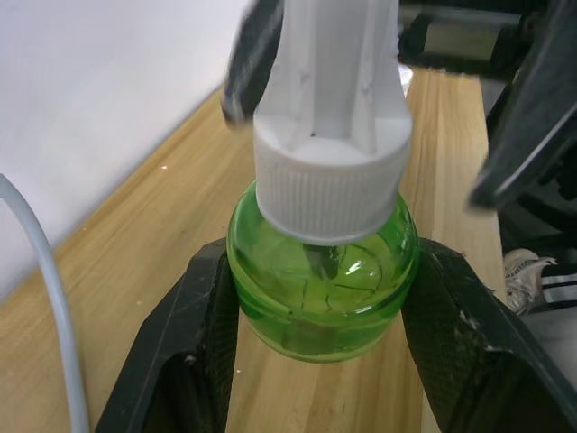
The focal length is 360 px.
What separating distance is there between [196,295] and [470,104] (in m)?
0.442

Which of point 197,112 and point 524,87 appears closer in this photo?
point 524,87

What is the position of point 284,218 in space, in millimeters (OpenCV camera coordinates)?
(0, 0, 61)

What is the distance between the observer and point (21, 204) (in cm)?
18.3

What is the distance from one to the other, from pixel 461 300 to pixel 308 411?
12.5 cm

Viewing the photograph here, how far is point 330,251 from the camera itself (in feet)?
0.216

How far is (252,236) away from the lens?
7.1 cm

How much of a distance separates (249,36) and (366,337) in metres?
0.071

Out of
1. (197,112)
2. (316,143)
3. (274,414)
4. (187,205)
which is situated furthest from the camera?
(197,112)

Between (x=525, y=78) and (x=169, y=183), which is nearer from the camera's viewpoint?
(x=525, y=78)

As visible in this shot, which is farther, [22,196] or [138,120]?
[138,120]

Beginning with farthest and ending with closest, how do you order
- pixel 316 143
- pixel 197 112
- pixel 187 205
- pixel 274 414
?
pixel 197 112, pixel 187 205, pixel 274 414, pixel 316 143

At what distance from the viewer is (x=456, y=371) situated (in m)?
0.063

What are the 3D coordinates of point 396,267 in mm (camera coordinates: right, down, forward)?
(22, 10, 72)

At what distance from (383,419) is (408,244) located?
4.99 inches

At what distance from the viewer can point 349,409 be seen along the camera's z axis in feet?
0.539

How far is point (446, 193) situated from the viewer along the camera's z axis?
0.284m

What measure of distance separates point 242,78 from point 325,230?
39 mm

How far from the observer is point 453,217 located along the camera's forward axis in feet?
0.870

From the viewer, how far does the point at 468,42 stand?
0.099m

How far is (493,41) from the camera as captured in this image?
0.095m

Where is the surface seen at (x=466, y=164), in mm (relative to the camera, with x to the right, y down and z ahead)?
(162, -46, 317)

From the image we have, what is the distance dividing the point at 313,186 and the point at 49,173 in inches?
7.76
